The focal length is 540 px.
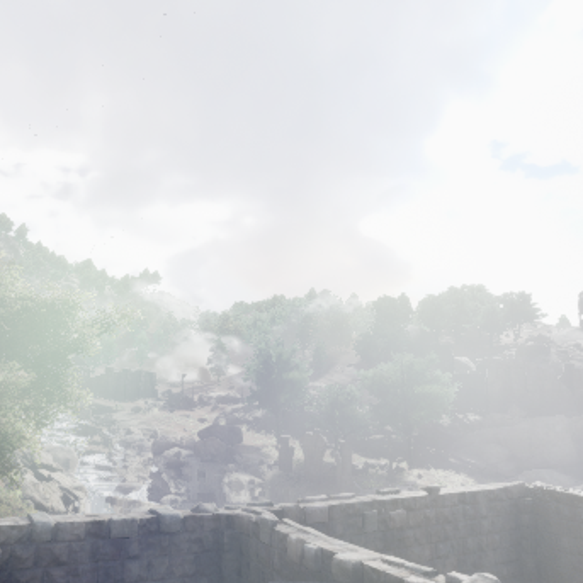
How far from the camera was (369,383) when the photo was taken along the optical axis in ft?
220

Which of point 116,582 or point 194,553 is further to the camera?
point 194,553

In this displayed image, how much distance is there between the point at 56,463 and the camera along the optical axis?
51.4 metres

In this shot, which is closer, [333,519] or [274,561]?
[274,561]

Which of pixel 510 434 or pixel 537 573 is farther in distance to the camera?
pixel 510 434

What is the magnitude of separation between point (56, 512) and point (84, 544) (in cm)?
3300

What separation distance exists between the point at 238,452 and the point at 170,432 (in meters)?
18.8

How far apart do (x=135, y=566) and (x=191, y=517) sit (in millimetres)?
1397

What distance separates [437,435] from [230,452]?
28436mm

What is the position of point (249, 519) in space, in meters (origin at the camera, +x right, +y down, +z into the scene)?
(-0.93, 4.78, 11.63)

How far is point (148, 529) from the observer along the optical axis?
11.2 metres

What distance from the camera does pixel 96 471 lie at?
213 feet

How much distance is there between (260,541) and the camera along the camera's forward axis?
36.7ft

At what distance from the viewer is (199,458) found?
6054 cm

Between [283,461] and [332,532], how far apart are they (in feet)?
151

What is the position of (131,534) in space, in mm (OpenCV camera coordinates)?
(-3199, 4830, 10914)

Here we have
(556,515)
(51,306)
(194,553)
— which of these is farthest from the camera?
(51,306)

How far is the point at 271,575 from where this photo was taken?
1077cm

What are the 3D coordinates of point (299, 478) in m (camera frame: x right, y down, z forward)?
(0.63, 18.84, 55.83)

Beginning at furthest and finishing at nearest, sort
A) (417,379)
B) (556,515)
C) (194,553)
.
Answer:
1. (417,379)
2. (556,515)
3. (194,553)

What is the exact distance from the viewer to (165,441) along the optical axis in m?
65.7

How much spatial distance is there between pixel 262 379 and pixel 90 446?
24.8 meters

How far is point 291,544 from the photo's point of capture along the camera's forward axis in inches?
398
